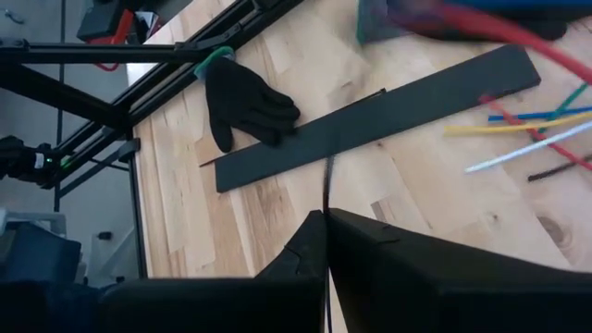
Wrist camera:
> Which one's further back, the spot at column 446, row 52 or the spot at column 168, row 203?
spot at column 168, row 203
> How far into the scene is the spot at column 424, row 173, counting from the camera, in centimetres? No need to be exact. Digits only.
32
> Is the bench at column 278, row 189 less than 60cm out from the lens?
yes
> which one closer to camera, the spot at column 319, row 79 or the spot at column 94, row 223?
spot at column 319, row 79
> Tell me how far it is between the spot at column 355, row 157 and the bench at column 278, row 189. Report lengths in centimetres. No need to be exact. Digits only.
11
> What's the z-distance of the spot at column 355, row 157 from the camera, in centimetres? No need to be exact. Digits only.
36
